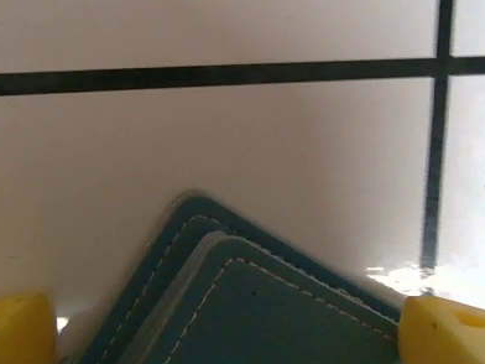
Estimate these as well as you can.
[request] Estimate the left/right move needed to align the gripper with the card holder near (246,336). (Unit: m)
[reply] right: 0.004
